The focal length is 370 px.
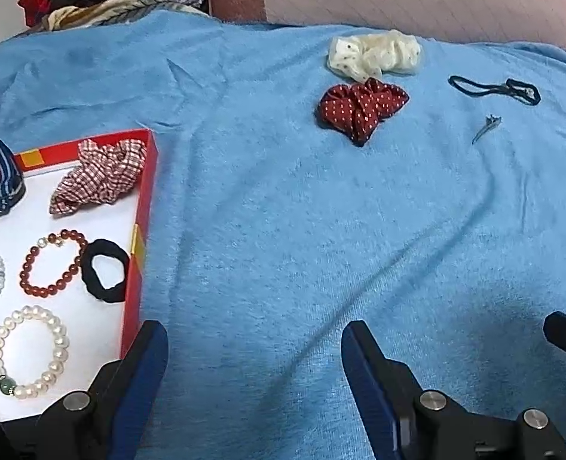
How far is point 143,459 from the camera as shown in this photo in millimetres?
168

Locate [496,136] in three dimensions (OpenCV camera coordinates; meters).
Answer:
(0.237, -0.102, 0.346)

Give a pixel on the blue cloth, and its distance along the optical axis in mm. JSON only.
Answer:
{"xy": [289, 252], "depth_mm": 261}

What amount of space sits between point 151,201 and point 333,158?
0.162 m

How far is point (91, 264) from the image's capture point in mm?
240

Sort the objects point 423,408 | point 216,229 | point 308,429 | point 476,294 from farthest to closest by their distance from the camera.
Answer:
point 216,229 → point 476,294 → point 308,429 → point 423,408

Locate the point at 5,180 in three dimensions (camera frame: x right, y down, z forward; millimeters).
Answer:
(-264, -48, 275)

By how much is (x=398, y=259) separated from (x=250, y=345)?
121mm

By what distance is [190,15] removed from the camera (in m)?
0.526

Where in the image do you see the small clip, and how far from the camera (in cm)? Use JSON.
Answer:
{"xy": [486, 127], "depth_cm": 35.4}

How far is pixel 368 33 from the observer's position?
52.6cm

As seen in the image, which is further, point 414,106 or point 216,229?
point 414,106

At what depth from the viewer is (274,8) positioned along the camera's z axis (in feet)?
1.773

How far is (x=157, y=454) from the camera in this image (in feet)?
0.561

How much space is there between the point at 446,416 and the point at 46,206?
33.3cm

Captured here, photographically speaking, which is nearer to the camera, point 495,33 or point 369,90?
point 369,90

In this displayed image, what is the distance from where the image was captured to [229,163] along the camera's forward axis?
1.035 ft

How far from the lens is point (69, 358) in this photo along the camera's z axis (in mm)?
198

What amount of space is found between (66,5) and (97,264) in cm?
65.9
